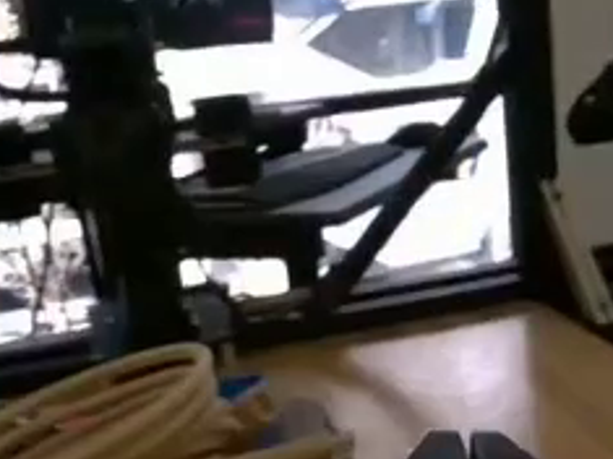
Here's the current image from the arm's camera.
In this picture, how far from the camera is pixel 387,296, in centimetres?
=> It's about 81.3 centimetres away.
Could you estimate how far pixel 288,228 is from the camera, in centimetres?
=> 103.1 centimetres, roughly.
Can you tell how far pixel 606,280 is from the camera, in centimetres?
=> Somewhere near 82.6 centimetres.
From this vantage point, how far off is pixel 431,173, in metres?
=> I'd estimate 0.772 metres.
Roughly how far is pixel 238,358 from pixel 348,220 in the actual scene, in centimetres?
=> 32.0 centimetres or so.
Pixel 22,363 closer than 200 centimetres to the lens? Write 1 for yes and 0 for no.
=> 1
